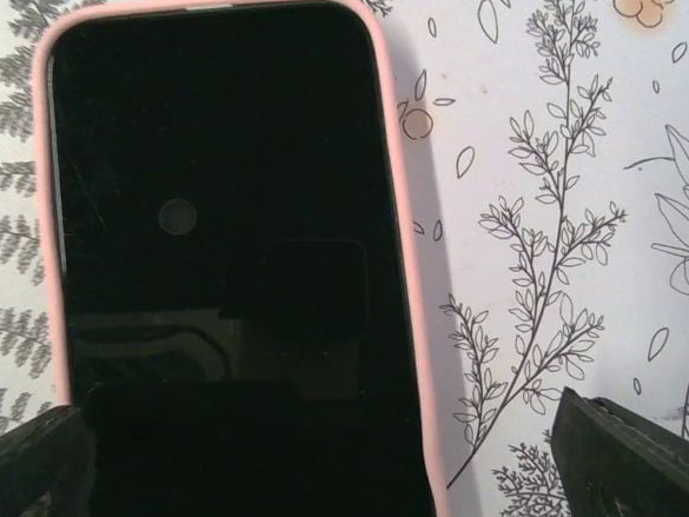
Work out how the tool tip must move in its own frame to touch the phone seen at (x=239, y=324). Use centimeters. 2.0 left, 1.3 up, 1.6 forward
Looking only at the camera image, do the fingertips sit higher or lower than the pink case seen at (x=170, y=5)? lower
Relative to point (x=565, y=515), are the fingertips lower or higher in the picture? higher
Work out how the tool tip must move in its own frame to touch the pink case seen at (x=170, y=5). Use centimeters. 3.6 left, 7.3 up, 4.6 forward
